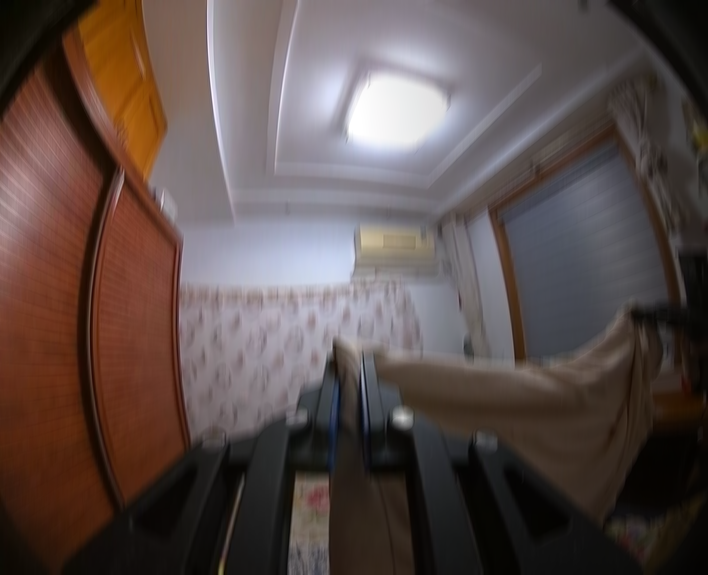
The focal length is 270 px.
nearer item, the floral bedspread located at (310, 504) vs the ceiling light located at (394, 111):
The floral bedspread
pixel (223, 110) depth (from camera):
112.1 cm
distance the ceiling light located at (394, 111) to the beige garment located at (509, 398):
154.9 cm
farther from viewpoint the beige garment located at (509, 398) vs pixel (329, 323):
Pixel (329, 323)
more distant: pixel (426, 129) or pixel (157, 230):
Pixel (426, 129)
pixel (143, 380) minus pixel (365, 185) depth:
-137.9 cm
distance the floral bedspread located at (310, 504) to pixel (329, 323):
148.8 cm
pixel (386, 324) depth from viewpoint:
244.4 cm
